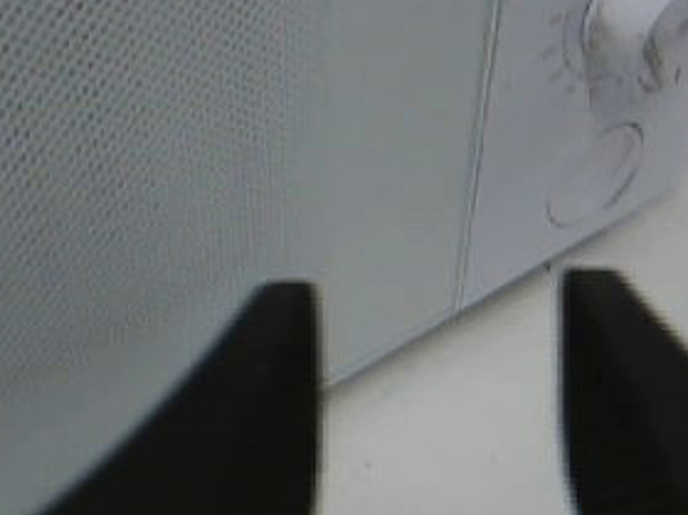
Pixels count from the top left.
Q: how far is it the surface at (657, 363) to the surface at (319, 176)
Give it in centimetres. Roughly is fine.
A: Approximately 17 cm.
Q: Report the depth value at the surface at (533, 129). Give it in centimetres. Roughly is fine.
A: Approximately 31 cm.
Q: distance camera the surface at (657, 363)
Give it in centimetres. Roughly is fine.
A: Approximately 10 cm.
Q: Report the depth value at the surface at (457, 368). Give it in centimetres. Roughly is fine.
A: Approximately 34 cm.
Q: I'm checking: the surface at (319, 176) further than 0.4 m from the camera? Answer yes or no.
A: No.
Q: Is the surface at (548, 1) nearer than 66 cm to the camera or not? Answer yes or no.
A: Yes.
